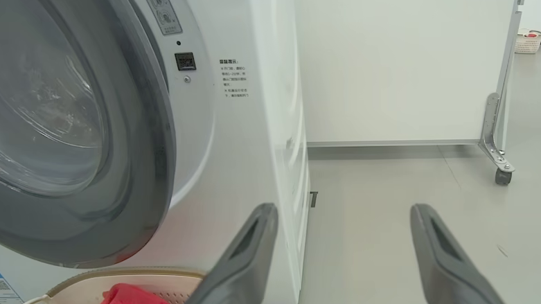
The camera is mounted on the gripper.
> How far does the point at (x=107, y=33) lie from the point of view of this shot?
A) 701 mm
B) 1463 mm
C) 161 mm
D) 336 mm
D
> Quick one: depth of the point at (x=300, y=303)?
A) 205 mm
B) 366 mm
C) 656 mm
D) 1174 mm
C
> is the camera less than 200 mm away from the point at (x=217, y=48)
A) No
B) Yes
A
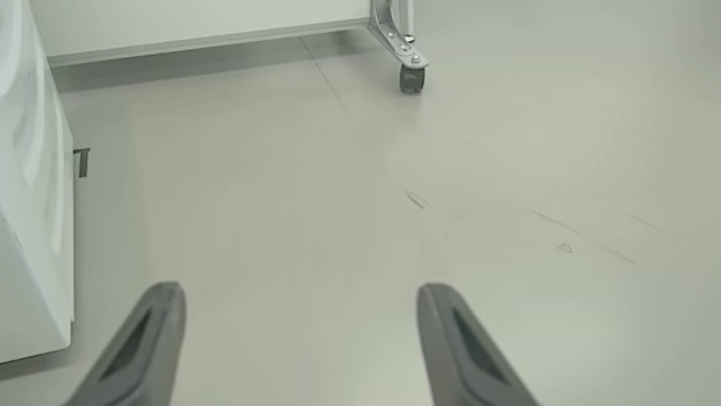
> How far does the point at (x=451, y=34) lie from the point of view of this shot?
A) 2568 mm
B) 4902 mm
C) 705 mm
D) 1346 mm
D
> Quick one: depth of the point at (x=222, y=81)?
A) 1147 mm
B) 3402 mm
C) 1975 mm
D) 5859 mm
A
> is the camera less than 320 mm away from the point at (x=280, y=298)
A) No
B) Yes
A
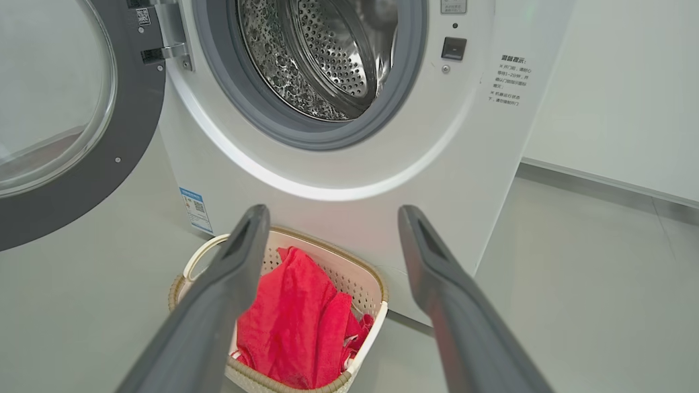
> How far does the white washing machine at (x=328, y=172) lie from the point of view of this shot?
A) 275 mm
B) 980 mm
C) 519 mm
C
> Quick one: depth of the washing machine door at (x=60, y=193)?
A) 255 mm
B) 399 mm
B
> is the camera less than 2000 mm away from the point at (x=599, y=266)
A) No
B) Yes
B
